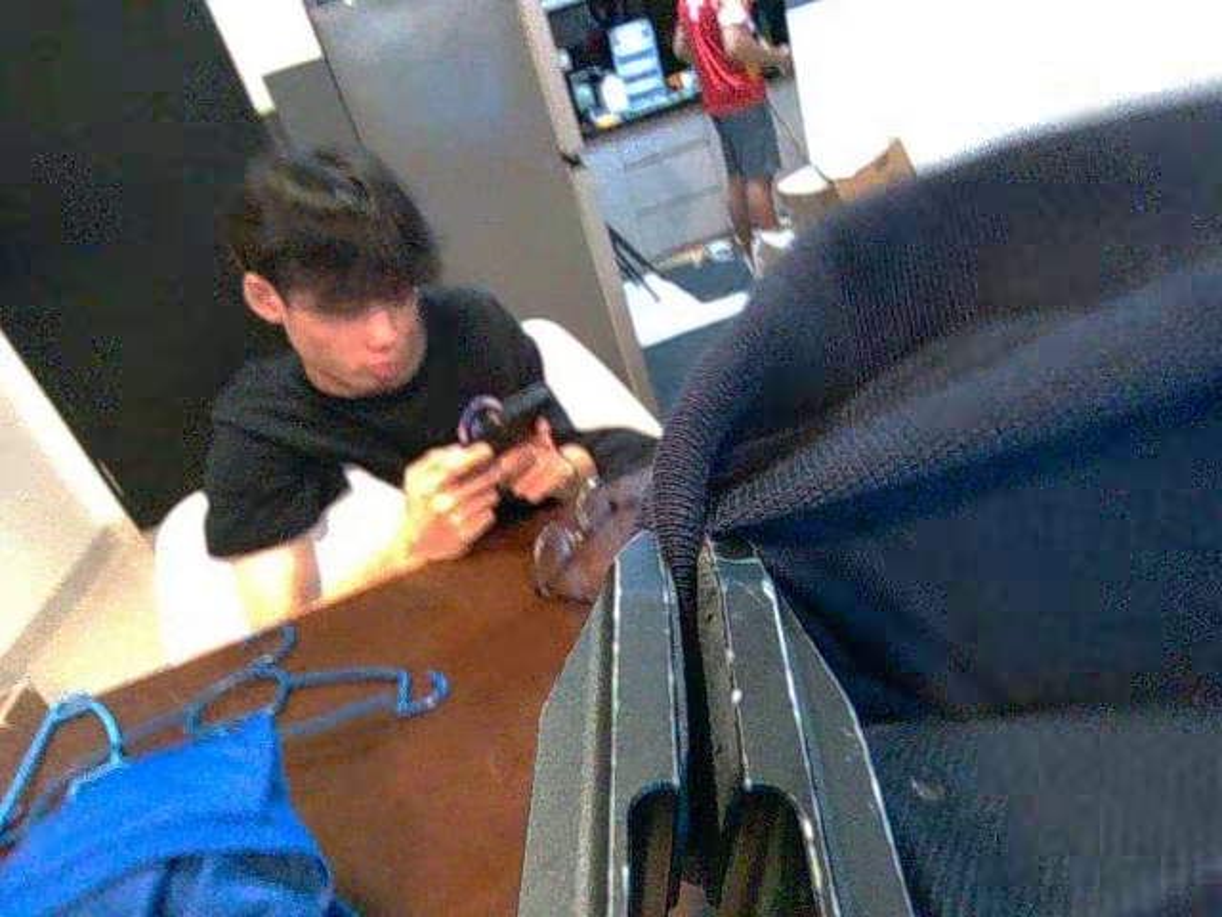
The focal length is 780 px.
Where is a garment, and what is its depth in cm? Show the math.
Position in the image: (287, 438)
Edges: (204, 485), (519, 325)
Size in the image = √((519 - 204)² + (485 - 325)²) = 353 px
True size ≈ 39.0 cm
Depth = focal length × true size / size in the image = 780 × 39.0 / 353 = 86.2 cm
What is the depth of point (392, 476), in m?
0.873
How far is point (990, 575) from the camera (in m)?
0.104
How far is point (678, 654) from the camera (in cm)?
7.7
